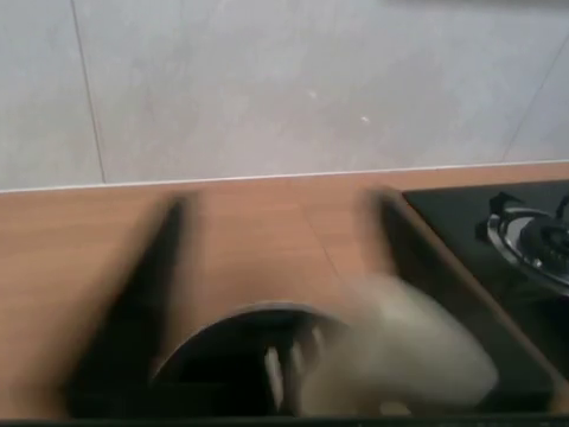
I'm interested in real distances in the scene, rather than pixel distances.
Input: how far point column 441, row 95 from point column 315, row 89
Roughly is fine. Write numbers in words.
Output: twenty-two centimetres
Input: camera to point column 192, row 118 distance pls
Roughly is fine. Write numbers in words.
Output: fifty-nine centimetres
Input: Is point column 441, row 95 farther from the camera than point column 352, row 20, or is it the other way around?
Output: point column 441, row 95
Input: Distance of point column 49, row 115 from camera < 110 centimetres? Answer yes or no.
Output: yes
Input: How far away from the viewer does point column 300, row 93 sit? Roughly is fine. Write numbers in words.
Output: sixty-one centimetres
